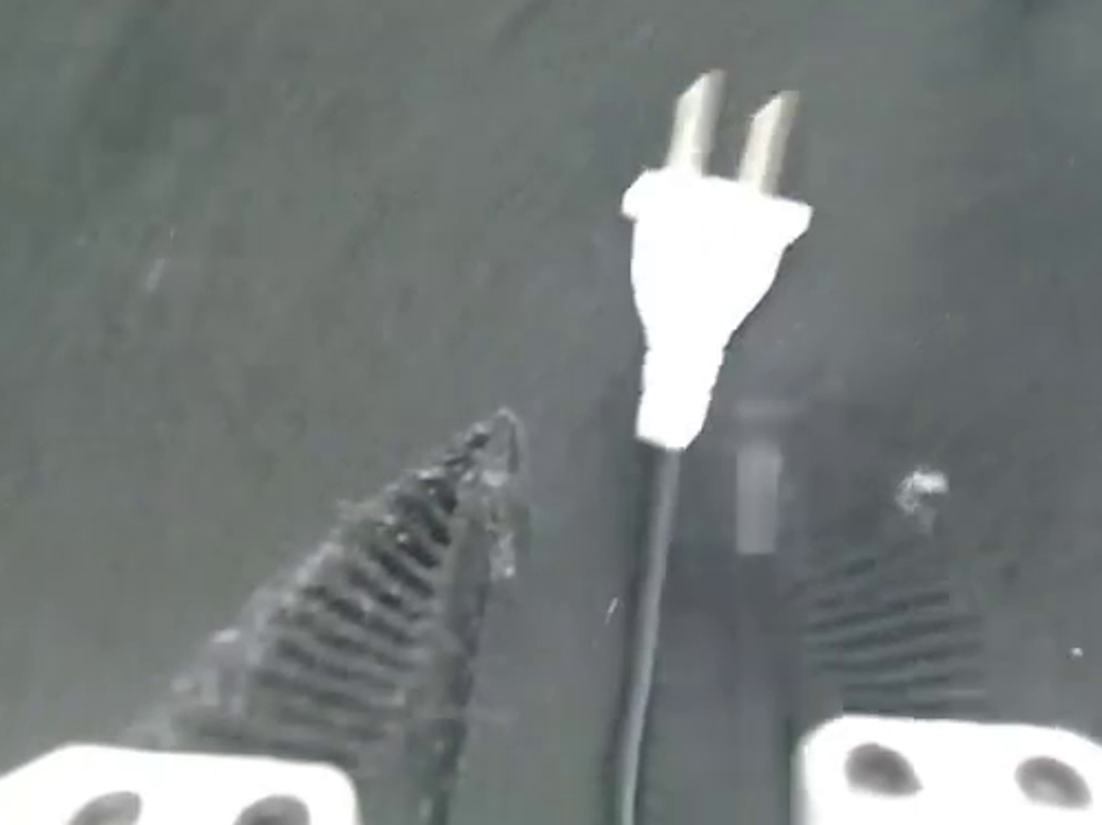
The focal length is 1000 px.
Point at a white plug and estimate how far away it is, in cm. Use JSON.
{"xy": [711, 242], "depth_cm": 15.8}
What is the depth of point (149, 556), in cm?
15.0
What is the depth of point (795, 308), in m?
0.164
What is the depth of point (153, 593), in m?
0.151
